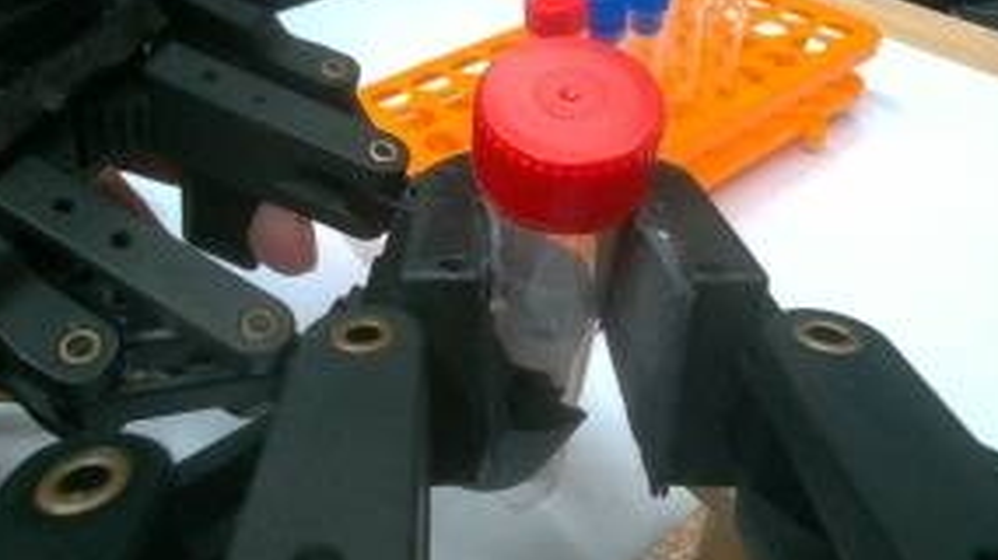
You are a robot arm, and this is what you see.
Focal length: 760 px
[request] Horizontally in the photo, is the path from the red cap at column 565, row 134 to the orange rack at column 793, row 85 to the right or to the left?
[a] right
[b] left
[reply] a
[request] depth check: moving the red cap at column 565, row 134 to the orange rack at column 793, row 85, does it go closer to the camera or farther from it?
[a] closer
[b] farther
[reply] b
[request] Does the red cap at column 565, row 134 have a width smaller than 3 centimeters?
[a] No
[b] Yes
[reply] b
